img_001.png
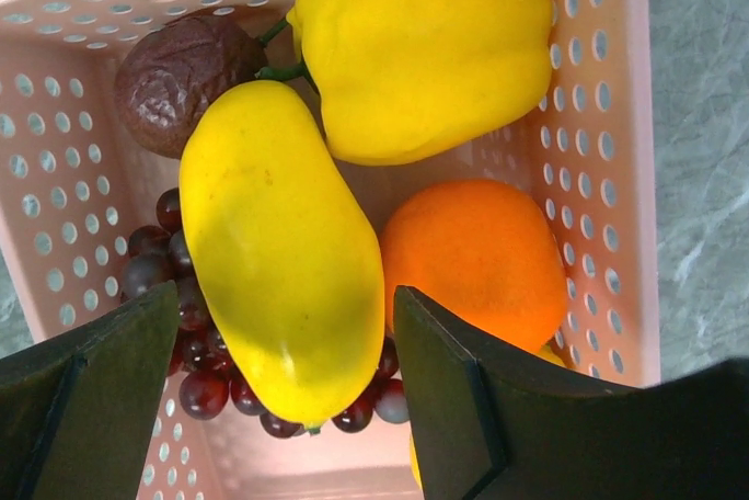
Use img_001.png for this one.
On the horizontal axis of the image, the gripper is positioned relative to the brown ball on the right.
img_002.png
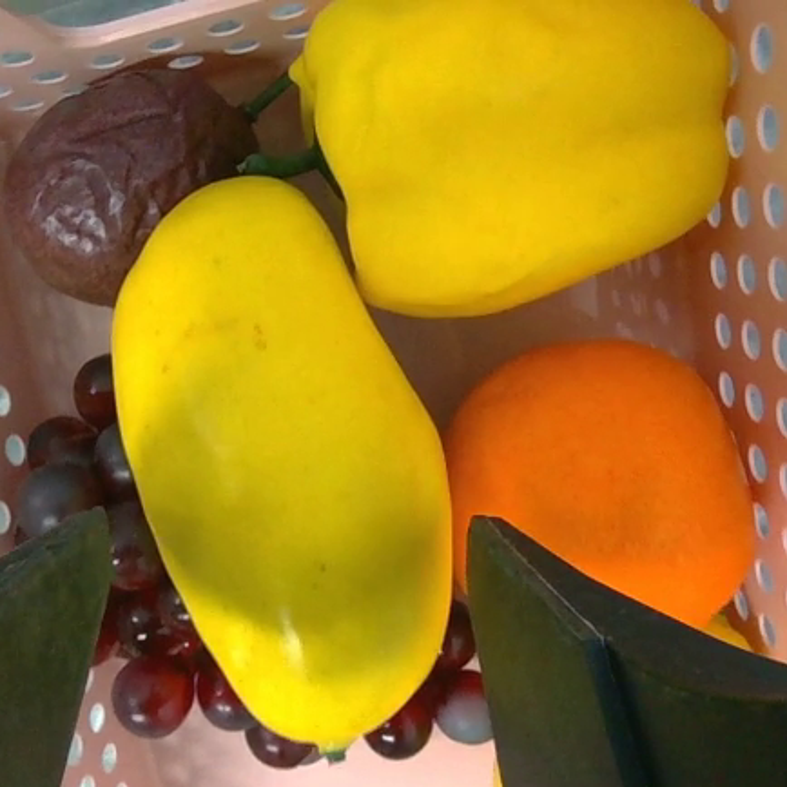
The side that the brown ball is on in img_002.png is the left.
